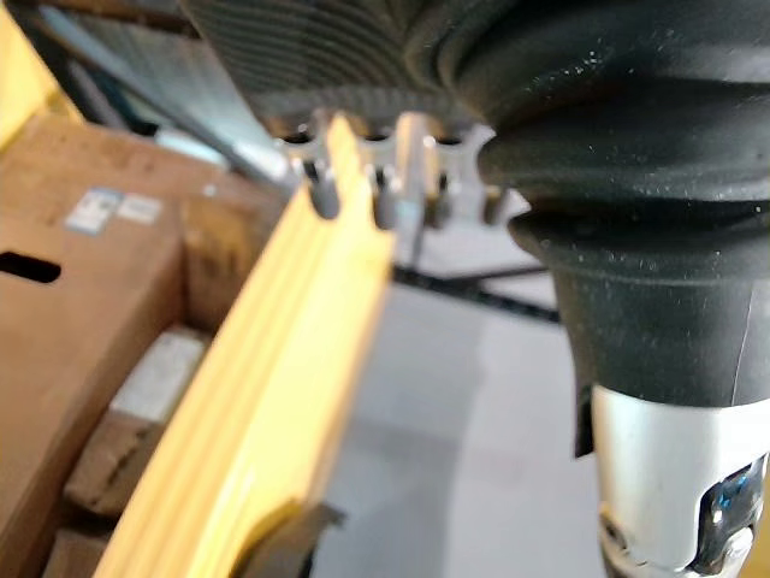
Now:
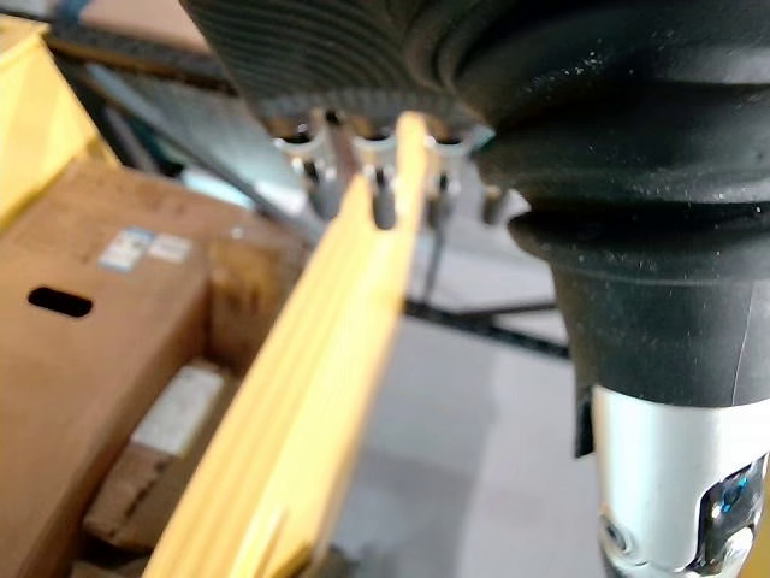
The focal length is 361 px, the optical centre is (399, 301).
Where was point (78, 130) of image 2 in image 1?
[37, 83]
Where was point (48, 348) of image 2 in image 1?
[16, 315]
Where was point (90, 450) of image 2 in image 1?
[66, 418]
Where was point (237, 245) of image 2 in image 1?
[211, 204]
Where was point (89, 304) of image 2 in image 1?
[58, 269]
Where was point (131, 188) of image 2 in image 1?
[96, 145]
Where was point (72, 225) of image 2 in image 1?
[35, 186]
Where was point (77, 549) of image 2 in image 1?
[60, 517]
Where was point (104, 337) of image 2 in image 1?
[74, 303]
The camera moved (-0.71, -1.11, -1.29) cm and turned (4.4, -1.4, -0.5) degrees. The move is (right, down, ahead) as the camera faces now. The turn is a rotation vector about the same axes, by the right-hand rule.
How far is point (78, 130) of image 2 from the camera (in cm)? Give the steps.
Match in image 1: (37, 83)
Lens distortion: too large to triangulate
Depth by eye ≈ 50.5 cm
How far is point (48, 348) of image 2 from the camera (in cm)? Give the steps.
Match in image 1: (16, 315)
Lens distortion: too large to triangulate
Depth by eye ≈ 38.1 cm
